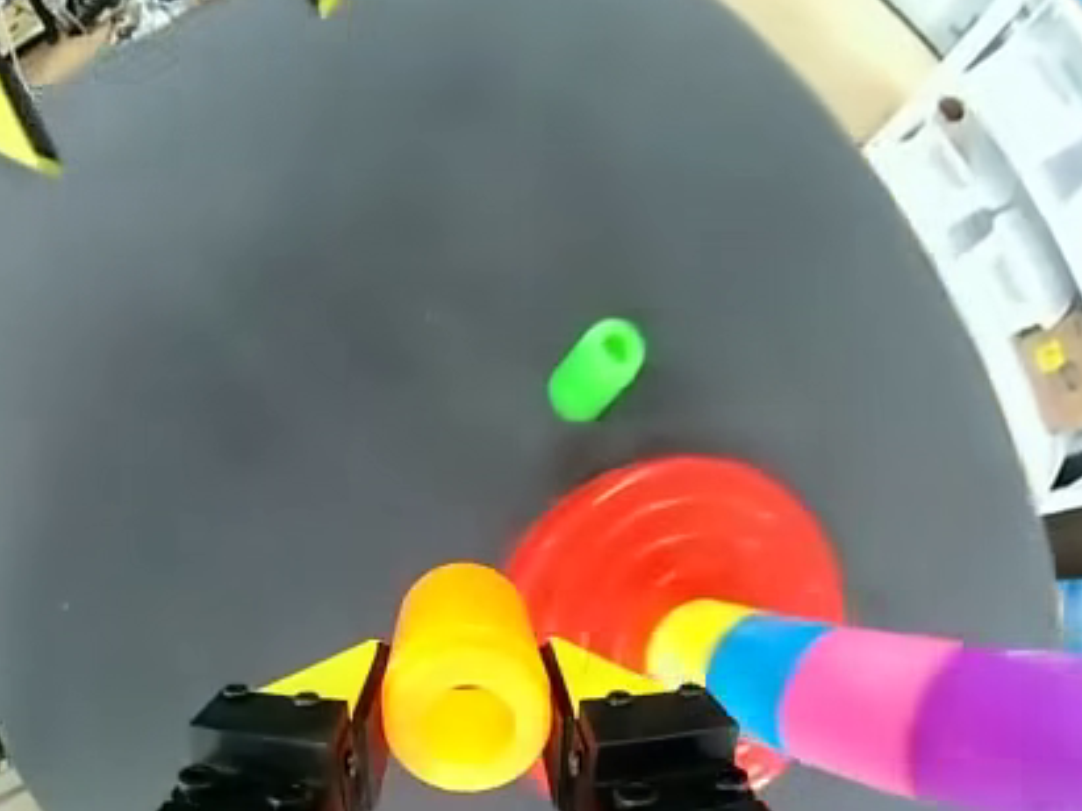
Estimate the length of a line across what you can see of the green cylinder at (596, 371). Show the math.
Real size ≈ 2.4 cm
Edges: (571, 346), (618, 393)
Size in the image = √((618 − 571)² + (393 − 346)²) = 66 px
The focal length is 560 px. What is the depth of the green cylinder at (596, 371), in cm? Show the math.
Depth = focal length × real size ÷ size in the image = 560 × 2.4 ÷ 66 = 20.4 cm
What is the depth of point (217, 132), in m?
0.264
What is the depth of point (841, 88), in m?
1.337
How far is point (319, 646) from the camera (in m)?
0.218
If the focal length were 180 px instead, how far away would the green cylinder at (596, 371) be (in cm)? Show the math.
Depth = focal length × real size ÷ size in the image = 180 × 2.4 ÷ 66 = 6.5 cm
